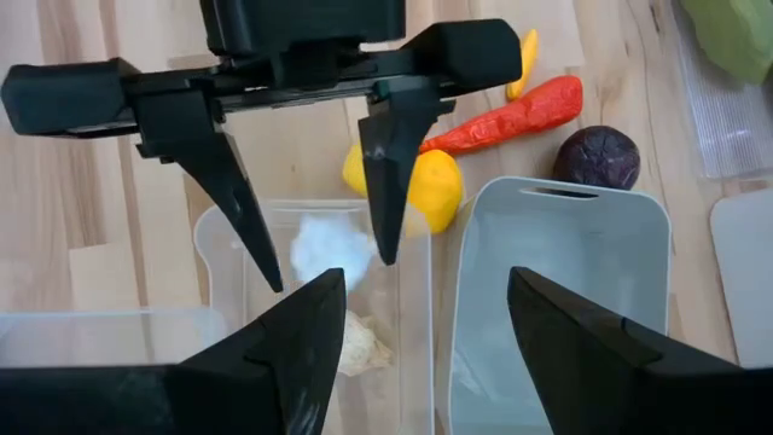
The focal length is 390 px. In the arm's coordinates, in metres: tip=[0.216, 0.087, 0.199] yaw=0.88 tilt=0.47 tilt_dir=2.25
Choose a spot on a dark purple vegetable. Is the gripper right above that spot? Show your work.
Dark purple vegetable: at (597, 161)
Where the gripper would land: (377, 269)
Offset right in the image ≈ 0.161 m
Offset up in the image ≈ 0.081 m
Image right, in the arm's axes = (cos(yaw), sin(yaw)) = (cos(0.88), sin(0.88)) = (0.637, 0.771)
Image up, in the arm's axes = (-sin(yaw), cos(yaw)) = (-0.771, 0.637)
Move = offset right × image right + offset up × image up = 0.161 × (0.637, 0.771) + 0.081 × (-0.771, 0.637) = (0.040, 0.176) m
Goal = tip + move = (0.216, 0.087) + (0.040, 0.176) = (0.256, 0.263) m
Distance to move = √(0.040² + 0.176²) = 0.180 m
Lined up (within 0.02 m)? 0.180 ≥ 0.02, so no
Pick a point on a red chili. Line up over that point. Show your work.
Red chili: at (548, 106)
Where the gripper would land: (377, 269)
Offset right in the image ≈ 0.133 m
Offset up in the image ≈ 0.128 m
Image right, in the arm's axes = (cos(yaw), sin(yaw)) = (cos(0.88), sin(0.88)) = (0.637, 0.771)
Image up, in the arm's axes = (-sin(yaw), cos(yaw)) = (-0.771, 0.637)
Move = offset right × image right + offset up × image up = 0.133 × (0.637, 0.771) + 0.128 × (-0.771, 0.637) = (-0.014, 0.184) m
Goal = tip + move = (0.216, 0.087) + (-0.014, 0.184) = (0.202, 0.271) m
Distance to move = √((-0.014)² + 0.184²) = 0.185 m
Already lined up (within 0.02 m)? 0.185 ≥ 0.02, so no
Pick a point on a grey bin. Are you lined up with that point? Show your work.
Grey bin: at (583, 233)
Where the gripper would land: (377, 269)
Offset right in the image ≈ 0.175 m
Offset up in the image ≈ 0.030 m
Image right, in the arm's axes = (cos(yaw), sin(yaw)) = (cos(0.88), sin(0.88)) = (0.637, 0.771)
Image up, in the arm's axes = (-sin(yaw), cos(yaw)) = (-0.771, 0.637)
Move = offset right × image right + offset up × image up = 0.175 × (0.637, 0.771) + 0.030 × (-0.771, 0.637) = (0.088, 0.154) m
Goal = tip + move = (0.216, 0.087) + (0.088, 0.154) = (0.304, 0.241) m
Distance to move = √(0.088² + 0.154²) = 0.177 m
Lined up (within 0.02 m)? 0.177 ≥ 0.02, so no
